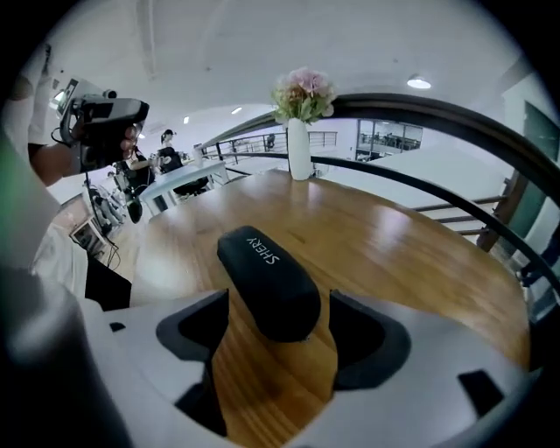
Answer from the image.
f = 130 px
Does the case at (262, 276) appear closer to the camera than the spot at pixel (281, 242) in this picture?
Yep
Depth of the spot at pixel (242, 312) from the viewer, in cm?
I'd say 13.4 cm.
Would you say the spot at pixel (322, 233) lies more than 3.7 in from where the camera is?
Yep
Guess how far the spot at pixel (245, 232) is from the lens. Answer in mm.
The spot at pixel (245, 232) sits about 181 mm away.
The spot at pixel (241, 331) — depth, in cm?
Somewhere near 11.7 cm.
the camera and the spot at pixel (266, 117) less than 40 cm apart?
Nope
